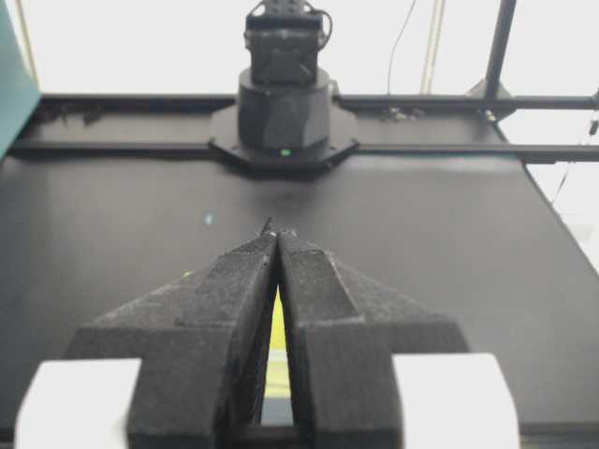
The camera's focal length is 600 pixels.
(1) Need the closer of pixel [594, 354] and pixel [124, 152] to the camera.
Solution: Pixel [594, 354].
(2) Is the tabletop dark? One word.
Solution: Yes
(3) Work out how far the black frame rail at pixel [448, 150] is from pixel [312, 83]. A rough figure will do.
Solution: Approx. 22 centimeters.
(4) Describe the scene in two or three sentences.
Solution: A black gripper with pale pads on either side points across a dark tabletop, with something yellow partly hidden behind its fingers. At the far side, a black robot-like base with a small green light stands by dark horizontal rails. The background is bright white, and part of a teal object shows at the left edge.
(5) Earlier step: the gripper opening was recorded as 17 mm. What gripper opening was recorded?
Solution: The recorded gripper opening was 17 mm.
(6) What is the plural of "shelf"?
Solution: The plural of "shelf" is "shelves".
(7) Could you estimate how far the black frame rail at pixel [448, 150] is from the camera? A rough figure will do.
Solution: Approx. 80 centimeters.
